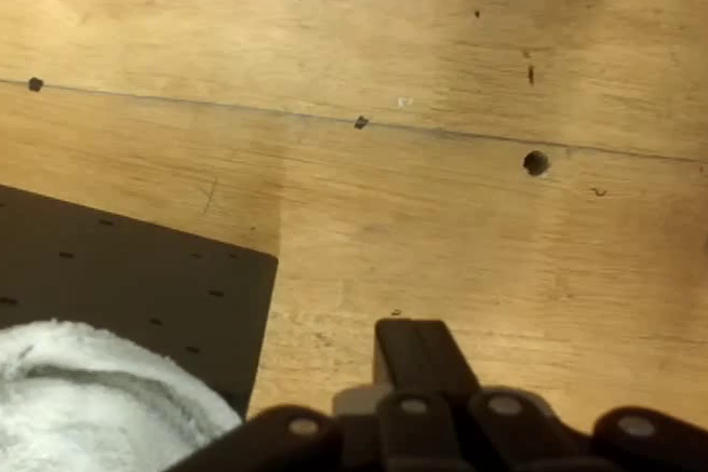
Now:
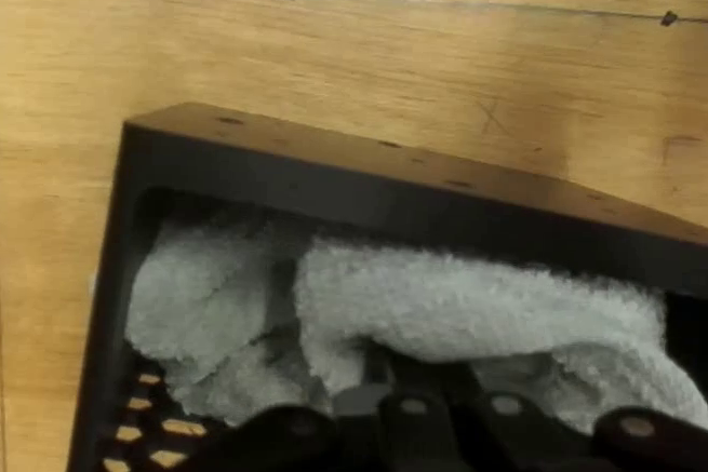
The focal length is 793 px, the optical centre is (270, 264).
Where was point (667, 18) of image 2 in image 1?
[359, 122]
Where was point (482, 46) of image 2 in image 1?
[201, 139]
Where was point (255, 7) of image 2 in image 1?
[6, 96]
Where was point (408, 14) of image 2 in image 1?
[135, 108]
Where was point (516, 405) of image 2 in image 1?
on the gripper
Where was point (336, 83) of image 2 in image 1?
[77, 164]
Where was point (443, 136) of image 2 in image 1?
[170, 213]
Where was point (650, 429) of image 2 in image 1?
on the gripper
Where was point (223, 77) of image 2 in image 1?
out of view
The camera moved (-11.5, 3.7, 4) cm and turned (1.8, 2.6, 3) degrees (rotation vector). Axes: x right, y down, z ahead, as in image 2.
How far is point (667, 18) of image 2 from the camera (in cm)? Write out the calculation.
Same point in image 1: (359, 122)
Lens distortion: small
Without the rotation = (359, 122) rotated by (-1.8, -2.6, -3) degrees = (316, 145)
Shift in x = 316 − 667 = -351 px
Pixels from centre = 316 − 270 = 46 px
Depth = (focal length × move right − pixels from centre × move ahead) ÷ shift = (793 × (-11.5) − 46 × 4) ÷ (-351) = (-9119.5 − 184) ÷ (-351) = -9303.5 ÷ (-351) = 26.5 cm
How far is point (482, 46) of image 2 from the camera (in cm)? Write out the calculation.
Same point in image 1: (201, 139)
Lens distortion: small
Without the rotation = (201, 139) rotated by (-1.8, -2.6, -3) degrees = (159, 169)
Shift in x = 159 − 482 = -323 px
Pixels from centre = 159 − 270 = -111 px
Depth = (focal length × move right − pixels from centre × move ahead) ÷ shift = (793 × (-11.5) − (-111) × 4) ÷ (-323) = (-9119.5 − (-444)) ÷ (-323) = -8675.5 ÷ (-323) = 26.9 cm
